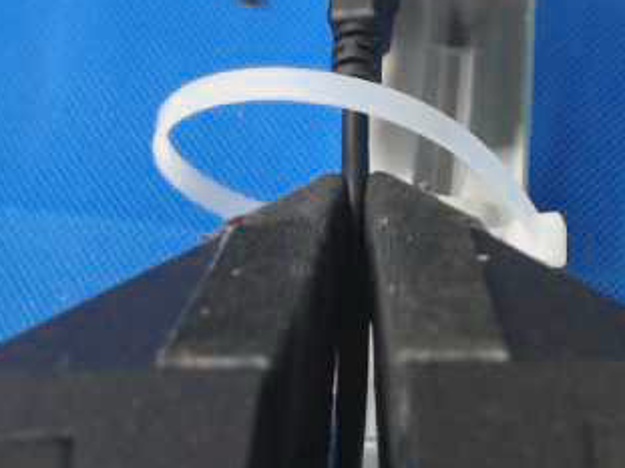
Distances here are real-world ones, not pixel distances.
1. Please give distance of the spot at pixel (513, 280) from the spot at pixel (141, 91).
approx 16.3 cm
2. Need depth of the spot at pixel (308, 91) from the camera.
Maybe 17.0 cm.
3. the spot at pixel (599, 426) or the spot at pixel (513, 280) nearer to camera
That would be the spot at pixel (599, 426).
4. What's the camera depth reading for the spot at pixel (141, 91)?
Around 25.6 cm.
